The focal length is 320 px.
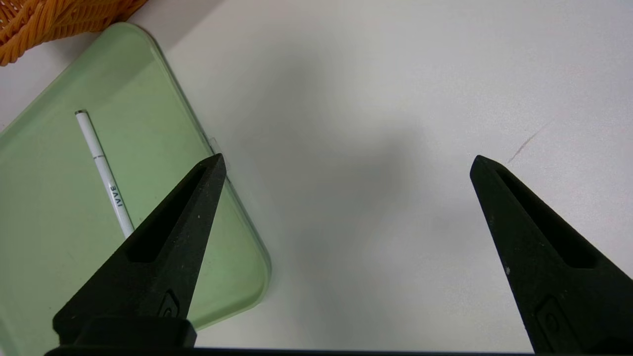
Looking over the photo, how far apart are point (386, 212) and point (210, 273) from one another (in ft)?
0.545

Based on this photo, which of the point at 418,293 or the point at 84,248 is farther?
the point at 84,248

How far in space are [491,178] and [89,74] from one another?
0.349 metres

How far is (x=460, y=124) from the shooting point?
0.212 metres

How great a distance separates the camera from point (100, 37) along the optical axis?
28.1cm

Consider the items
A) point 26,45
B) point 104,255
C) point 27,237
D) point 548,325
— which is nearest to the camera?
point 548,325

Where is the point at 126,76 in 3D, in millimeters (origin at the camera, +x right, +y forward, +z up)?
(-173, 286, 93)

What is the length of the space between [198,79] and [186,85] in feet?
0.042

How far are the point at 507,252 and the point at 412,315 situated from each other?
168mm

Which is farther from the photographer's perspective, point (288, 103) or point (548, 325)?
point (288, 103)

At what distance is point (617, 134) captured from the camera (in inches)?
7.35

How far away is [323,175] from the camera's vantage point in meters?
0.245

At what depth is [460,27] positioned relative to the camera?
0.205 metres

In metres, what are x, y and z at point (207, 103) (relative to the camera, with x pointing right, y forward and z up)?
(-0.093, 0.267, 0.064)

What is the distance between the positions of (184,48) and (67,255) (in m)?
0.257

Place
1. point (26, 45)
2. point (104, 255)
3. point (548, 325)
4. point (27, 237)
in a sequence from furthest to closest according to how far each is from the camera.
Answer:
point (27, 237), point (104, 255), point (26, 45), point (548, 325)

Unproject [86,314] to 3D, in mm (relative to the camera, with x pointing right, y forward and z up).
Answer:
(-43, 58, -25)

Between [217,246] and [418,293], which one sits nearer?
[418,293]

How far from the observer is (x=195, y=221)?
8.7 centimetres

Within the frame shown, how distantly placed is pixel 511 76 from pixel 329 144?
12.6cm

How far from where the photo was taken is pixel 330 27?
0.753 feet

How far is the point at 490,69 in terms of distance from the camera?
20.3 centimetres

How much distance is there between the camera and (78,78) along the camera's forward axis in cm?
30.2
